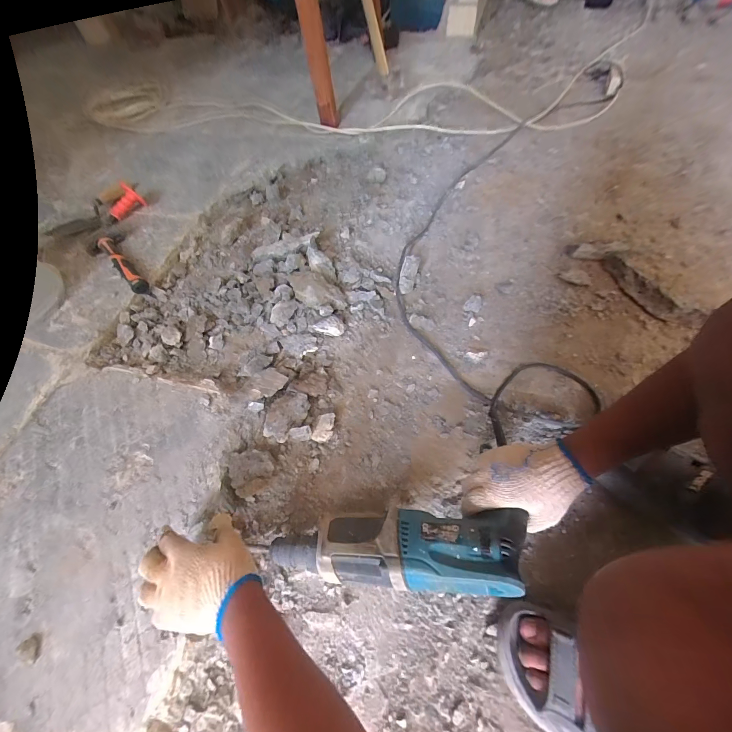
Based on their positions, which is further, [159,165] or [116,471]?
[159,165]

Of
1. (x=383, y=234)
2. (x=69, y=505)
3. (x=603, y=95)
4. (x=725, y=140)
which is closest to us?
(x=69, y=505)

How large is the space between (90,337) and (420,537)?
2.716 feet

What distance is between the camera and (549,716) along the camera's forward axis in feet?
1.183

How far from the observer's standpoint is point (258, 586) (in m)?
0.376

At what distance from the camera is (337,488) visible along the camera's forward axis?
553 mm

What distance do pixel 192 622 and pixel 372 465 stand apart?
0.311 meters

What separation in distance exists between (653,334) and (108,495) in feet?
3.536

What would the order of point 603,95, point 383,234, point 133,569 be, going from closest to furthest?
point 133,569 → point 383,234 → point 603,95

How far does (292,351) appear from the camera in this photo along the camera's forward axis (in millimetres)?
700

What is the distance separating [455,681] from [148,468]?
56.2 cm

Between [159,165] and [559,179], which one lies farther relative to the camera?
[159,165]

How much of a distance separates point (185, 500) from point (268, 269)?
556 mm

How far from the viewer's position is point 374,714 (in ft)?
1.335

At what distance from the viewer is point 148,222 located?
954 millimetres

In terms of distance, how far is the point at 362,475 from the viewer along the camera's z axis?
1.834ft

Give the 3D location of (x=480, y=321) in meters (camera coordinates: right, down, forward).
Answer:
(0.250, -0.098, 0.711)

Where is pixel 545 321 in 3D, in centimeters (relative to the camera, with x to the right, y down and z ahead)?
(39.2, -9.8, 71.0)

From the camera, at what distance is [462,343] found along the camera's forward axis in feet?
2.246

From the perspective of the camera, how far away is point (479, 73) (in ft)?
5.398

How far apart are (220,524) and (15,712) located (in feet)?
1.072

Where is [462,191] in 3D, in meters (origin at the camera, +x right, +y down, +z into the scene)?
(0.296, -0.533, 0.993)

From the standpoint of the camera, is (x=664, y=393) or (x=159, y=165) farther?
(x=159, y=165)
